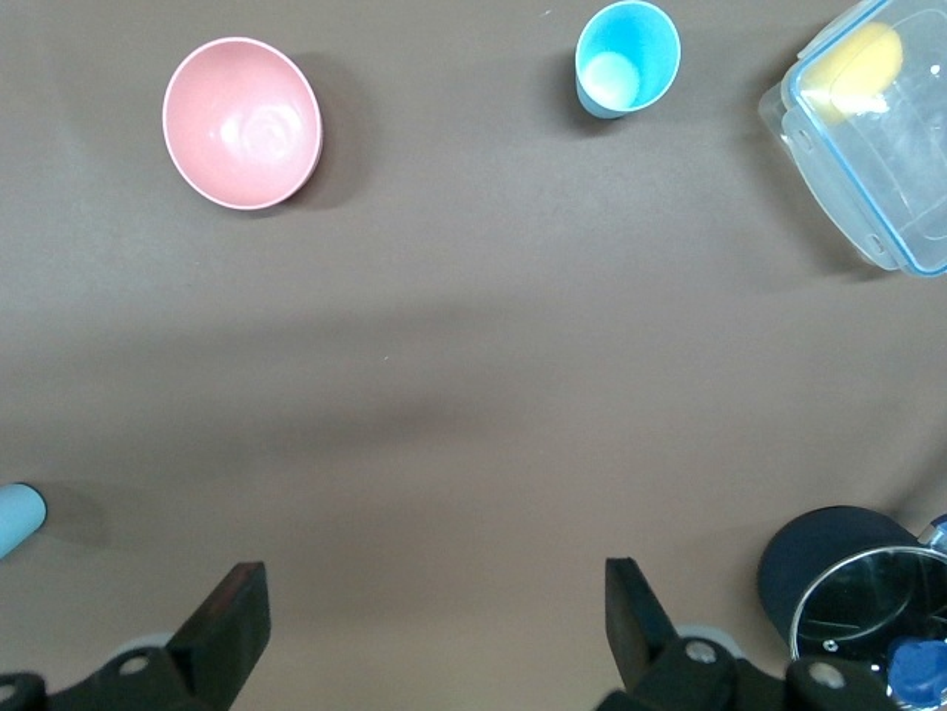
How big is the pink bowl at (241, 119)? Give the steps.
Physical size ≈ 13.5 cm
Edges: (186, 179), (297, 68)
Size in the image = √((297 - 186)² + (179 - 68)²) = 157 px
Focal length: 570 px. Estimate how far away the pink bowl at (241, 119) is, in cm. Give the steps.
Depth = focal length × physical size / size in the image = 570 × 13.5 / 157 = 49.0 cm
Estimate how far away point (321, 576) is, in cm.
60.7
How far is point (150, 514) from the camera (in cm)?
60.4
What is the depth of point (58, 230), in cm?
54.7
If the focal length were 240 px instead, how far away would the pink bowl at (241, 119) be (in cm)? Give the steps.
Depth = focal length × physical size / size in the image = 240 × 13.5 / 157 = 20.6 cm
